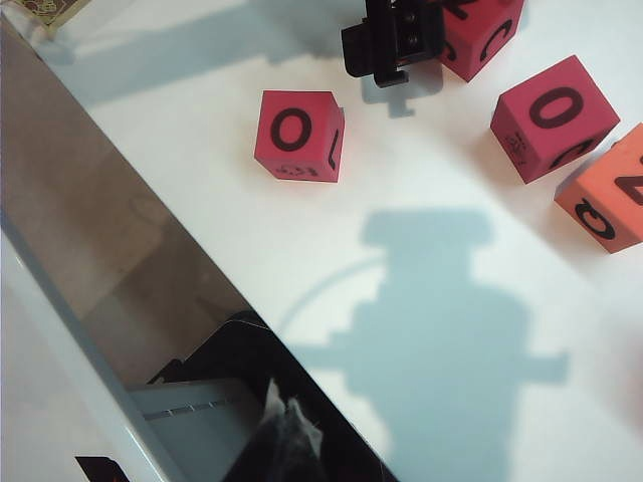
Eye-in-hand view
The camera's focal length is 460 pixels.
Relative to the camera, the orange cube located at (x=604, y=198) sits at a depth of twenty-seven centimetres.
The real-world width of the pink O-topped cube located at (x=299, y=136) is close to six centimetres.
In this image, the depth of the pink O-topped cube located at (x=299, y=136) is roughly thirty-one centimetres.
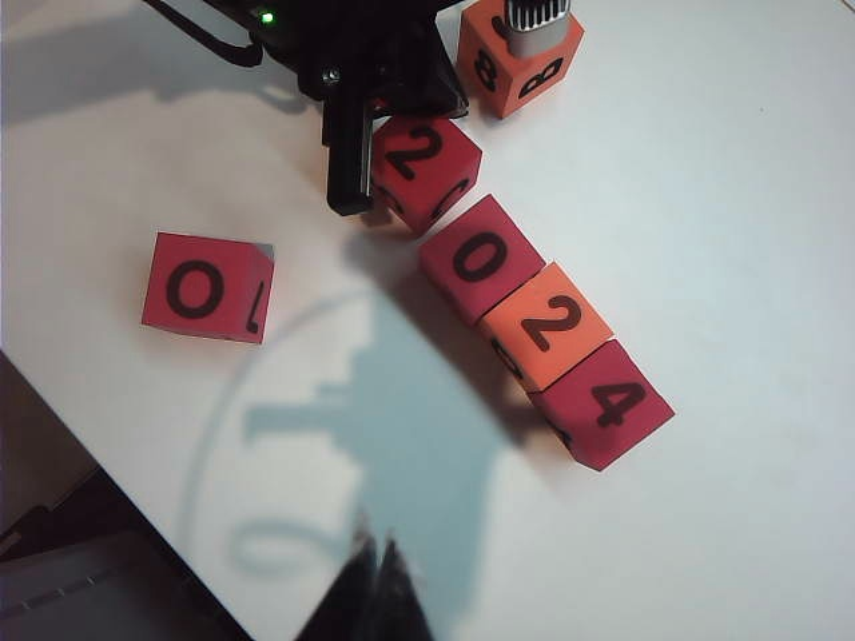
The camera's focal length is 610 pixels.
Relative to the camera, the orange cube located at (x=544, y=327) sits at a depth of thirty-two centimetres.
The real-world width of the orange cube located at (x=544, y=327) is close to five centimetres.
